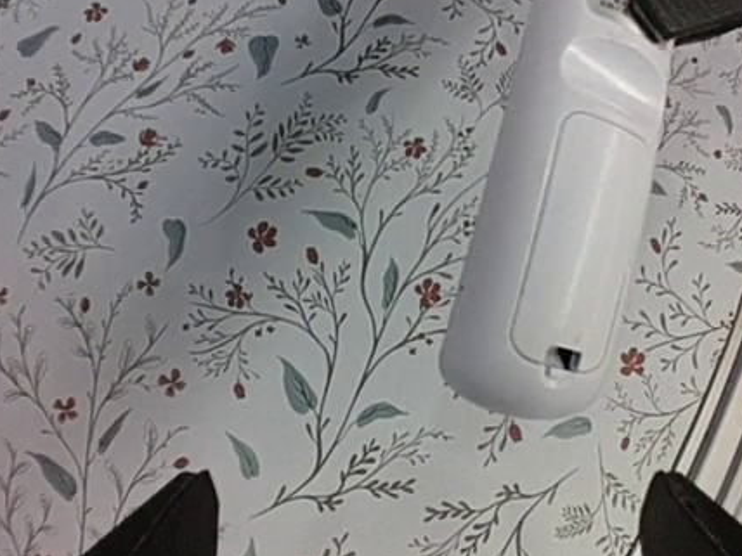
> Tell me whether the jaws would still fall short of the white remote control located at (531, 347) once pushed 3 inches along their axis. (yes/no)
no
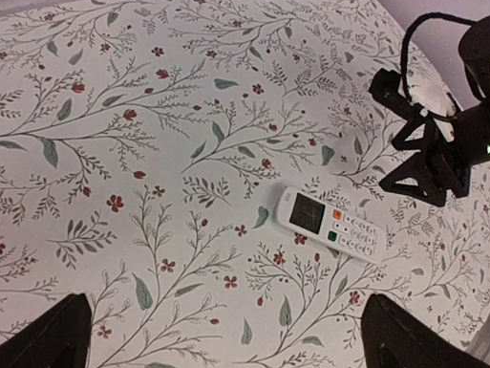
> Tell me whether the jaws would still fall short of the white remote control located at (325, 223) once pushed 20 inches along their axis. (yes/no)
no
